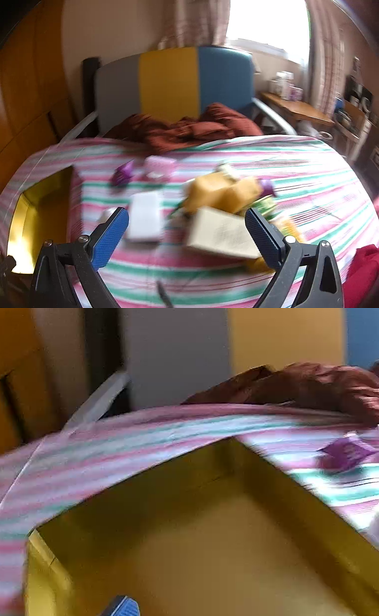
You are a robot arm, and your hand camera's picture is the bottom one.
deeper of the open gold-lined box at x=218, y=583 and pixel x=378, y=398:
pixel x=378, y=398
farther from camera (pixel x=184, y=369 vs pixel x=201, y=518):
pixel x=184, y=369
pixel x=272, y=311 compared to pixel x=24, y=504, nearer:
pixel x=24, y=504
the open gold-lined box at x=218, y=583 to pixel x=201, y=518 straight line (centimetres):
8.9
